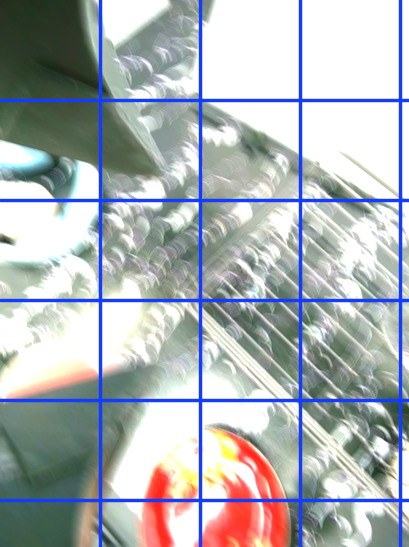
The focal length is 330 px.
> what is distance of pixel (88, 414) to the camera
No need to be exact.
0.10 m.
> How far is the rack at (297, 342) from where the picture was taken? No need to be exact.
0.43 m.
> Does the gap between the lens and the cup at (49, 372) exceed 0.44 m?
Nope.
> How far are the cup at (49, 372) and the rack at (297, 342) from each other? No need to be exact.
0.30 m.
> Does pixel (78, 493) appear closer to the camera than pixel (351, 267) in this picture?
Yep.
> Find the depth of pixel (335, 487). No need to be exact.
0.39 m.
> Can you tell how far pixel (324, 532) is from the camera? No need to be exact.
0.38 m.
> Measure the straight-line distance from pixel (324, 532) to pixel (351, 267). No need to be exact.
0.32 m.
